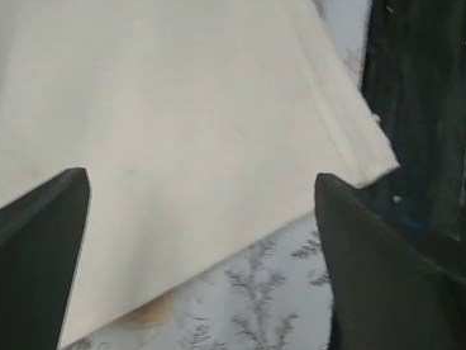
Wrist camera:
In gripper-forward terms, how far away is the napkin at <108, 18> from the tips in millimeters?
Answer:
150 millimeters
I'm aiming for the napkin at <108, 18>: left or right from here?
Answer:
Left
